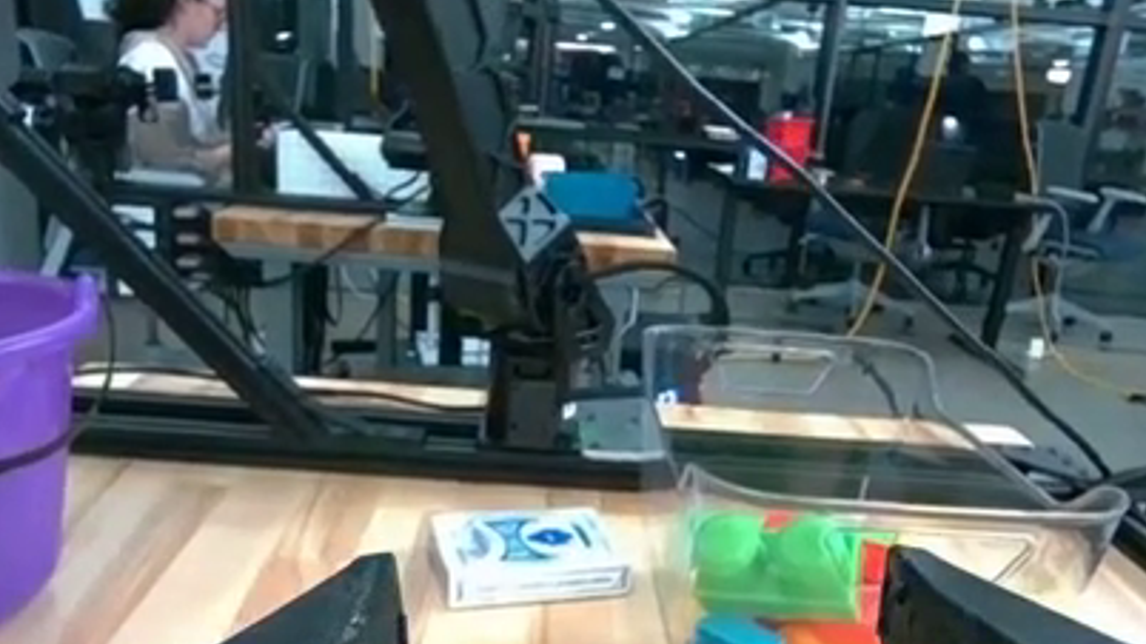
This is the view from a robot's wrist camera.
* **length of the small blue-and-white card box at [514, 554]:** 0.090 meters
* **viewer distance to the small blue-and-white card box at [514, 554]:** 0.462 meters
